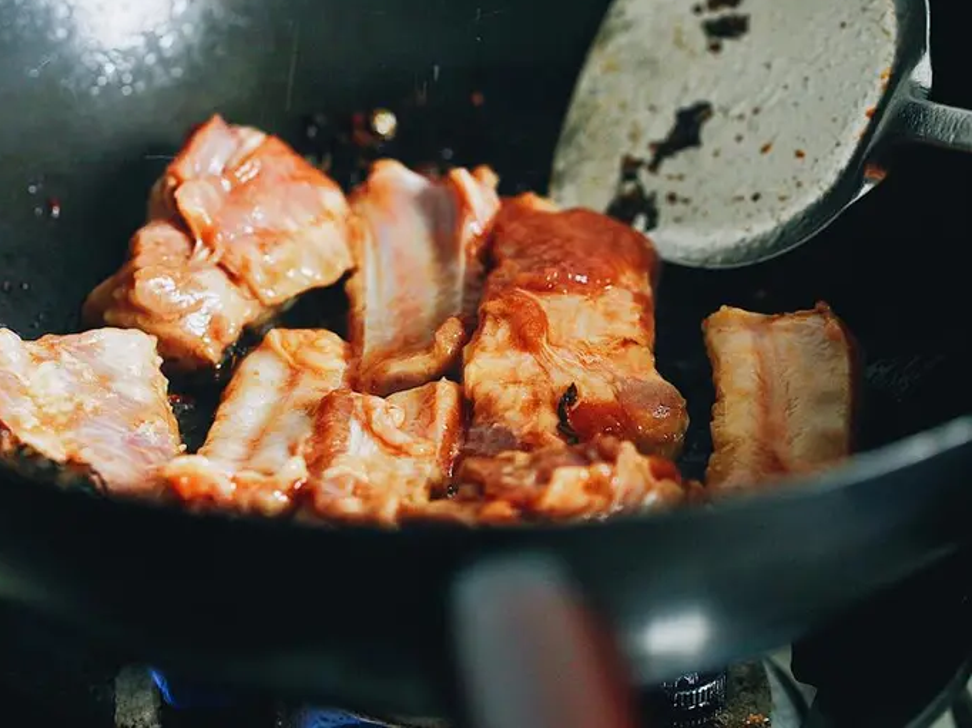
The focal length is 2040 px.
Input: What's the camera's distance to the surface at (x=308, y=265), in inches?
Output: approximately 20.2 inches
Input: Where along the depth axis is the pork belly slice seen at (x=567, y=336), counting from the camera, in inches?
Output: approximately 18.5 inches
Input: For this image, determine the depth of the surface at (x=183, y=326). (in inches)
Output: approximately 19.2 inches
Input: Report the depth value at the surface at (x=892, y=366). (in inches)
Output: approximately 19.0 inches
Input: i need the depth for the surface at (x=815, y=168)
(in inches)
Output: approximately 19.9 inches
